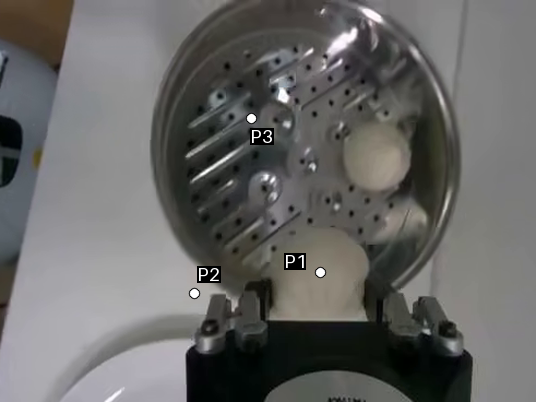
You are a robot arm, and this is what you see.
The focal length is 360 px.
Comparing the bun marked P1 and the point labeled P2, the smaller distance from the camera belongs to the bun marked P1.
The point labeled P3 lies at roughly 380 millimeters from the camera.
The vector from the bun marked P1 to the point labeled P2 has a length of 322 millimeters.
